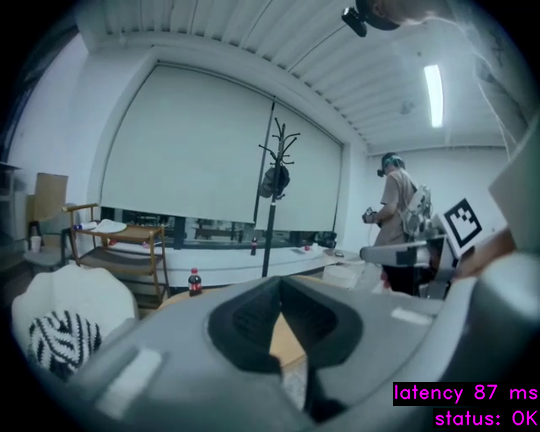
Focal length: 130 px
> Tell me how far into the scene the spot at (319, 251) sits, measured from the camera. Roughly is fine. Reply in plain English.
It's roughly 1.9m from the lens.
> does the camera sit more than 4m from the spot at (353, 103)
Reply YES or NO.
NO.
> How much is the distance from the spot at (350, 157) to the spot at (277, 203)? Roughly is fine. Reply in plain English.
Looks like 1.9m.
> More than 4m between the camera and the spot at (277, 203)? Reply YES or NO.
NO.
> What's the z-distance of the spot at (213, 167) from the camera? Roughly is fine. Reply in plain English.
About 1.2m from the camera.
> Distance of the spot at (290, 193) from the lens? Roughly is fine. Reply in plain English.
1.8m from the camera.
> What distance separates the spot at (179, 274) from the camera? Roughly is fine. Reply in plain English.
Estimated at 0.9m.
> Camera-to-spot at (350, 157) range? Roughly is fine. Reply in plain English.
Estimated at 2.3m.
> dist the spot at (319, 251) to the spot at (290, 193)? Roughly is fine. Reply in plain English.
Around 1.0m.
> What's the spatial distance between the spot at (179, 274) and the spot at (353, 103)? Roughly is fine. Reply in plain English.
Roughly 3.3m in a straight line.
